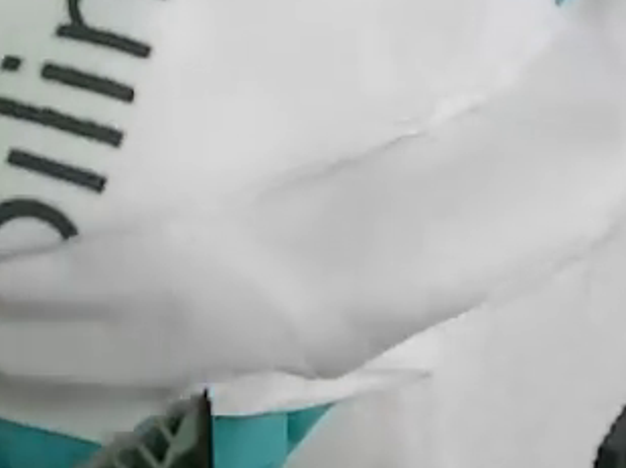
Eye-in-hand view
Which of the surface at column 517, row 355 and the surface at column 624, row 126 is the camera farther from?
surface at column 517, row 355
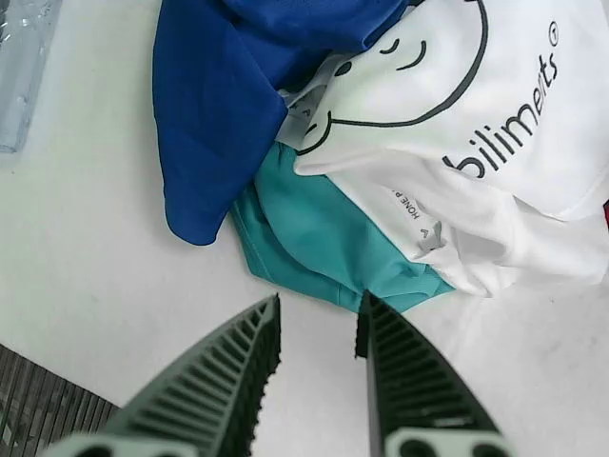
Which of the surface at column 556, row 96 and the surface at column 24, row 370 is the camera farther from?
surface at column 24, row 370
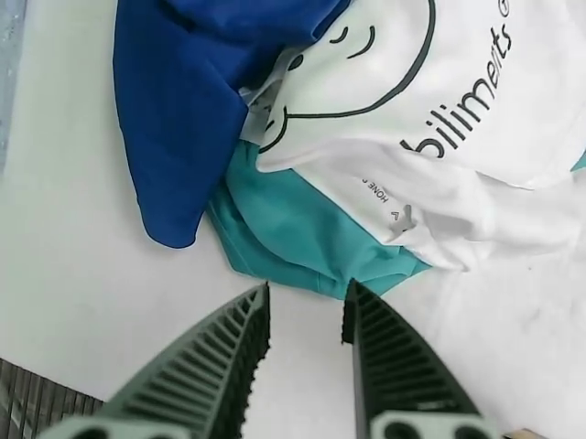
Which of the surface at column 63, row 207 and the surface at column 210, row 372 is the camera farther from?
surface at column 63, row 207
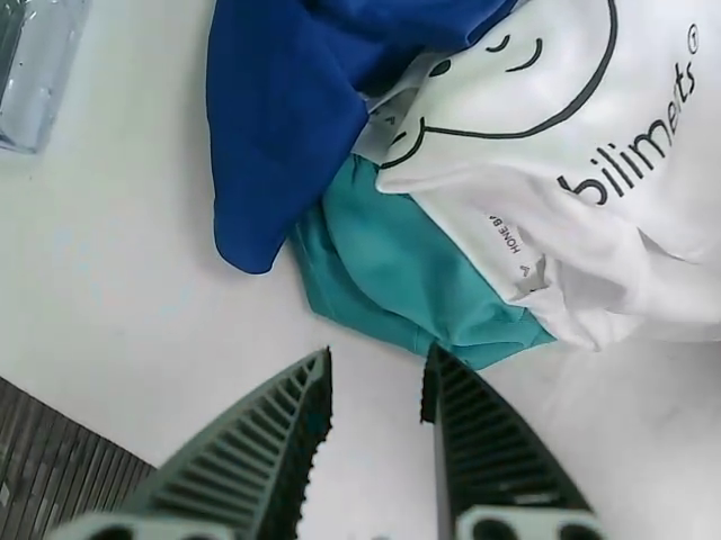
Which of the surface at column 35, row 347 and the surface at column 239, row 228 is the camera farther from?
surface at column 35, row 347
